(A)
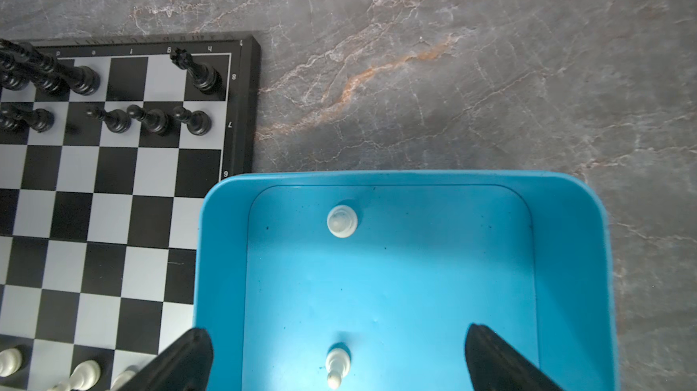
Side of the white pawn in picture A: left.
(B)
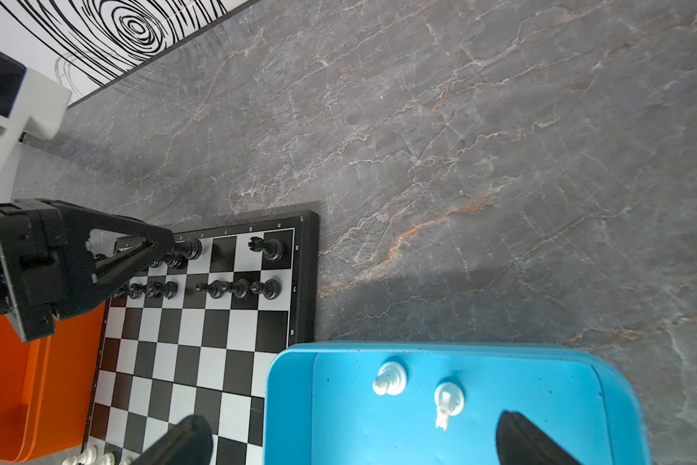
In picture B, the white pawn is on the left.
